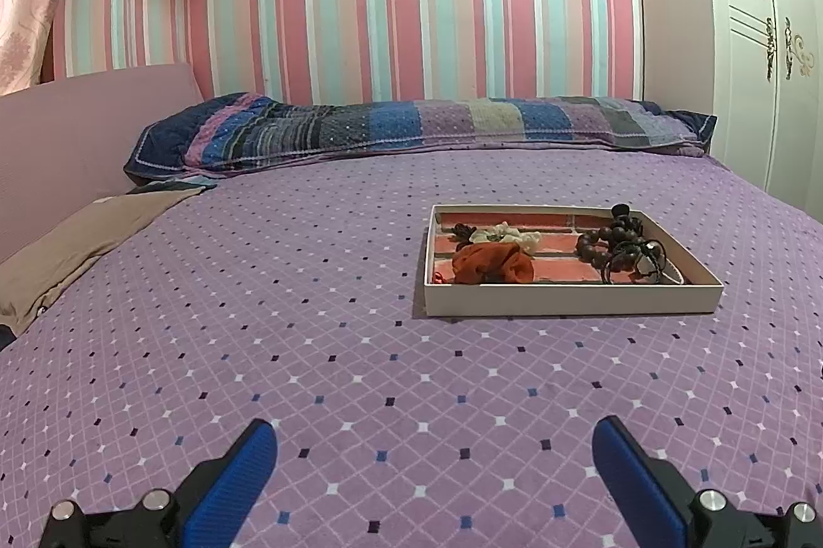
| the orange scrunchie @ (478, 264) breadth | 1.4 in |
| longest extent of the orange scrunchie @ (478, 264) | 3.0 in |
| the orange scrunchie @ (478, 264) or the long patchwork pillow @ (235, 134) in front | The orange scrunchie |
